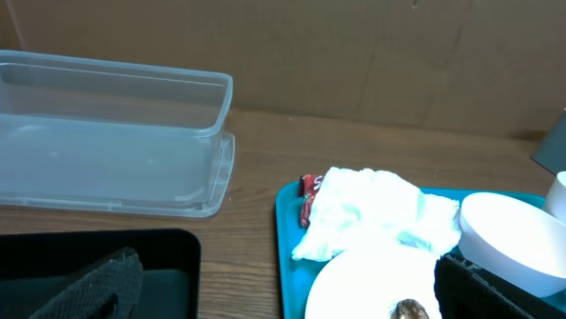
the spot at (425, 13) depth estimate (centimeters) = 52
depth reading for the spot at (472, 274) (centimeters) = 8
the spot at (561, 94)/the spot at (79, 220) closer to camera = spot at (79, 220)
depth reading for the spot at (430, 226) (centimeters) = 32
